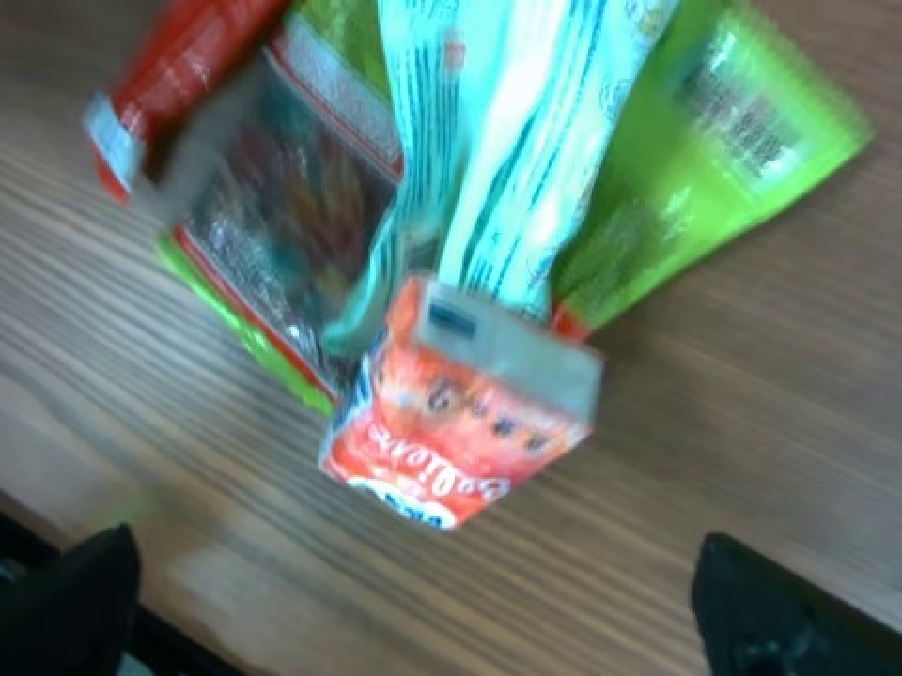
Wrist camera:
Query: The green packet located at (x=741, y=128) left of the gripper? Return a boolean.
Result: False
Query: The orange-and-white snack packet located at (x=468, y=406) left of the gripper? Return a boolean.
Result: False
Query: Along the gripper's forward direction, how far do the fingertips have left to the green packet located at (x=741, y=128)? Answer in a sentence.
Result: In the gripper's forward direction, the gap from the tips to the green packet located at (x=741, y=128) measures 85 mm.
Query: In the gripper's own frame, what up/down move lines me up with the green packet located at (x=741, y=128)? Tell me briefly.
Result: Move the gripper 56 mm up.
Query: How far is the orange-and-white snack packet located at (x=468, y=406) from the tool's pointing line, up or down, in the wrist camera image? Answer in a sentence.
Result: The vertical component of the orange-and-white snack packet located at (x=468, y=406)'s offset from the gripper axis, in the wrist image, is 1 mm up.
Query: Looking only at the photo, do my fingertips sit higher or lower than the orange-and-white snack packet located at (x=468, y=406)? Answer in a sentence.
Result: The fingertips are lower in the photo.
